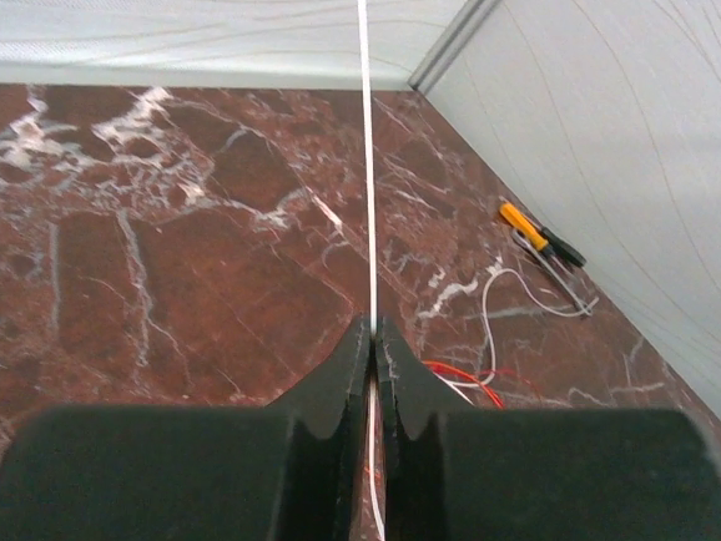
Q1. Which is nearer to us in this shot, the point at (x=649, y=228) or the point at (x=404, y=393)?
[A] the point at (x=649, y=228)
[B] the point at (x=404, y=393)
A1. [B] the point at (x=404, y=393)

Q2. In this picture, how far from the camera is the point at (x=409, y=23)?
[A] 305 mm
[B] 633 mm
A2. [B] 633 mm

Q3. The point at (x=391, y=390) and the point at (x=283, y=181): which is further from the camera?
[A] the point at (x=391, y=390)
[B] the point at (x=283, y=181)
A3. [B] the point at (x=283, y=181)

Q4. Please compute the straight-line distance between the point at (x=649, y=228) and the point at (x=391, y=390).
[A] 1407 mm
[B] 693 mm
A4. [B] 693 mm

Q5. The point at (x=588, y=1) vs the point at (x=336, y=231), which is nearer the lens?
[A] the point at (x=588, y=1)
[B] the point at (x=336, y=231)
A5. [B] the point at (x=336, y=231)

